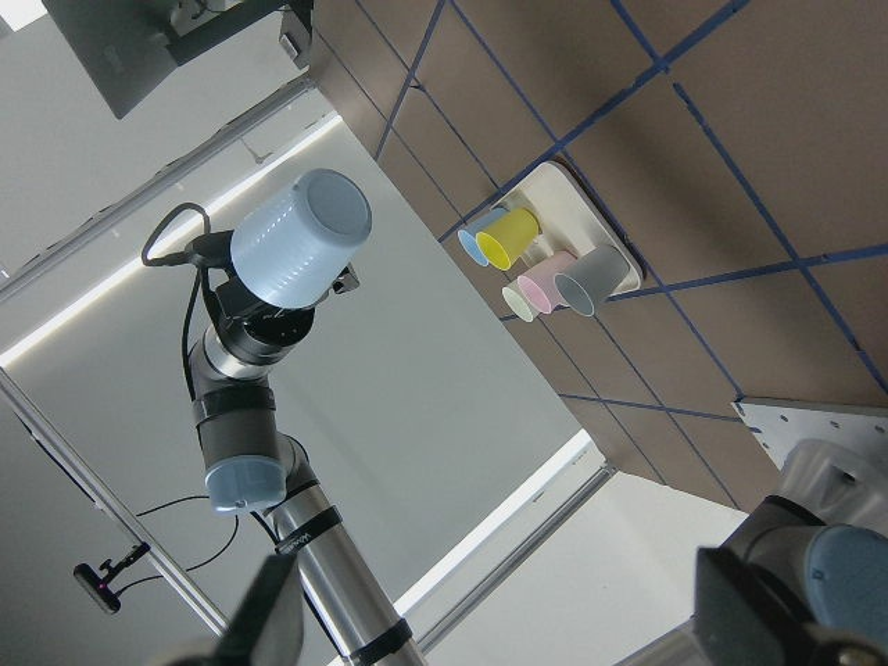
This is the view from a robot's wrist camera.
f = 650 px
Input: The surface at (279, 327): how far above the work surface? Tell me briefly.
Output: Its height is 42.8 cm.
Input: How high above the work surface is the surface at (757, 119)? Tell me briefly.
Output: Its height is 0.0 cm.
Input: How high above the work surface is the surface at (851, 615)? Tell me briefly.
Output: Its height is 21.5 cm.
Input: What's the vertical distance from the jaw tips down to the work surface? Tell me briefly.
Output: I'd estimate 43.1 cm.
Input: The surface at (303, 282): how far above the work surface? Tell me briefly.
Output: Its height is 39.2 cm.
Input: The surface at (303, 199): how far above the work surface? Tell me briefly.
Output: Its height is 36.0 cm.
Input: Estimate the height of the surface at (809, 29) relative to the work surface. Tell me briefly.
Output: It's 0.0 cm up.
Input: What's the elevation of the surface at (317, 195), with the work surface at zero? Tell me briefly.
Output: It's 35.0 cm up.
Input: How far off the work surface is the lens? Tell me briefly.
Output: The camera is at 43.7 cm.
